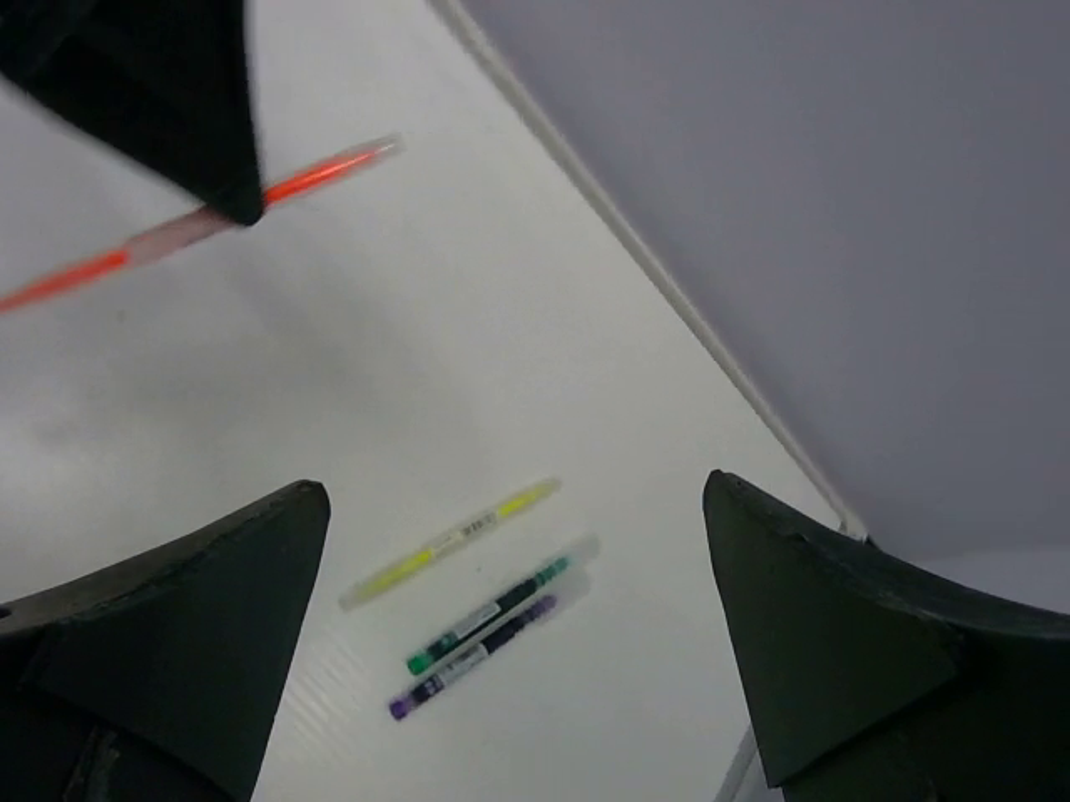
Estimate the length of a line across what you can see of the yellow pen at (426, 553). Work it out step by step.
Real span ≈ 15.1 cm
Endpoints: (339, 603), (558, 480)
Span in the image = √((558 − 339)² + (603 − 480)²) = 251 px
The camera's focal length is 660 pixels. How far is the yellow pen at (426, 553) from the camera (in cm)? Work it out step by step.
Depth = focal length × real span / span in the image = 660 × 15.1 / 251 = 39.7 cm
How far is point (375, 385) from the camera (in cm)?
38.4
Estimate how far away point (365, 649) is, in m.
0.338
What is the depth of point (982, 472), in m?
0.487
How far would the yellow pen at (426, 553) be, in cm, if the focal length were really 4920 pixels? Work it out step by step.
Depth = focal length × real span / span in the image = 4920 × 15.1 / 251 = 296.0 cm
